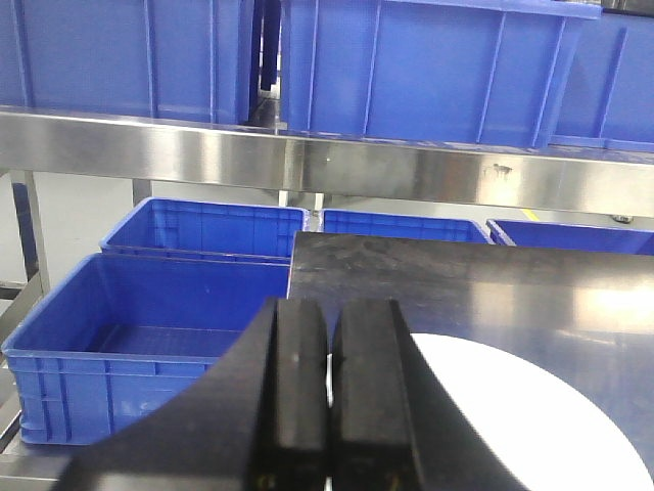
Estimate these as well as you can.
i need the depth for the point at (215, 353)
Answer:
39.2 inches
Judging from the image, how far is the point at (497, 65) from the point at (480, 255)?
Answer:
8.0 inches
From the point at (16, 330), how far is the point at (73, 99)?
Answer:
15.7 inches
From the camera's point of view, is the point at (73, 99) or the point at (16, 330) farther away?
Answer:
the point at (16, 330)
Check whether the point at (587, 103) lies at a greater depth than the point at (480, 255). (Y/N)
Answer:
Y
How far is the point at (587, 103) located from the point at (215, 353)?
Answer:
30.1 inches
